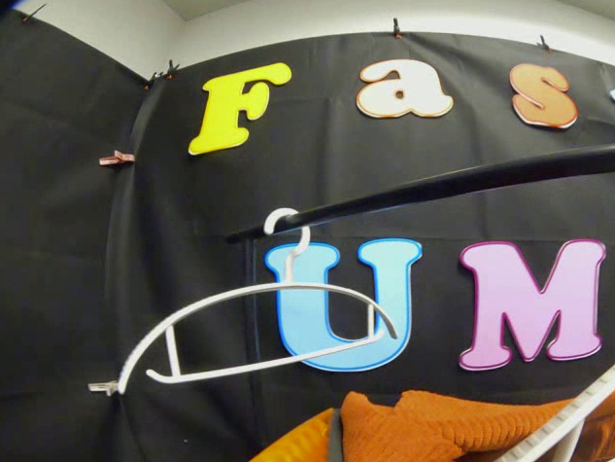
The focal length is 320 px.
Distance of the black rail at (503, 174) from the lens? Round it. About 16 cm
Distance of the surface at (436, 122) from the lens? Round it. About 63 cm
Distance of the surface at (429, 60) from the lens? Round it. About 69 cm
Distance of the surface at (320, 82) from the lens? Round it. About 76 cm
Distance of the surface at (290, 408) from the lens? Round it. About 59 cm
Distance of the surface at (342, 256) from the lens? Round it. About 62 cm
